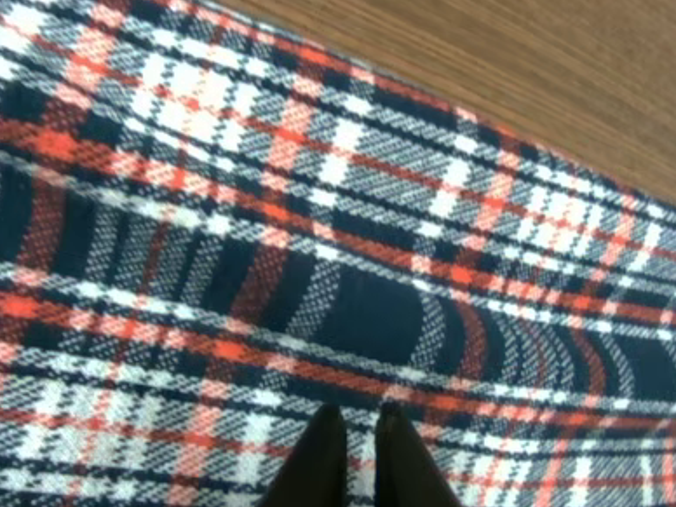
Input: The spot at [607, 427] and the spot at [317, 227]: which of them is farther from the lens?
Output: spot at [607, 427]
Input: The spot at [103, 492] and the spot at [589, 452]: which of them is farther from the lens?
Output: spot at [589, 452]
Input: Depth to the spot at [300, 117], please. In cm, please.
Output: 11.8
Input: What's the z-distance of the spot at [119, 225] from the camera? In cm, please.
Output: 10.6
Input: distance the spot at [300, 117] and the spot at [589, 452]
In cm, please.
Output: 11.7
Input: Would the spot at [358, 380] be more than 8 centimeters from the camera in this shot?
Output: yes
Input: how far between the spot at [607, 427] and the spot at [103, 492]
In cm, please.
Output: 12.3
